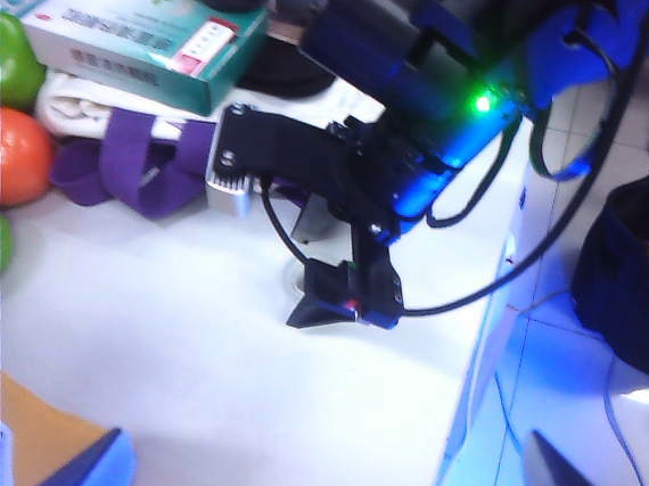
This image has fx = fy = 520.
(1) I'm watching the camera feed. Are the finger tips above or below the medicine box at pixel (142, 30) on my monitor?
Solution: below
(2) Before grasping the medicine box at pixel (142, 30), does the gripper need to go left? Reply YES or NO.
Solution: YES
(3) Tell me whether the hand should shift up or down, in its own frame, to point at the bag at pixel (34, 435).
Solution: down
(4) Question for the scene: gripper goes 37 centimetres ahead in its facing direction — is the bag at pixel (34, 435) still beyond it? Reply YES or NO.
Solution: NO
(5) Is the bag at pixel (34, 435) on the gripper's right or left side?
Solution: left
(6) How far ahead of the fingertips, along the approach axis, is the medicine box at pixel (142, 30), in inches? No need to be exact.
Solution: ~14 inches
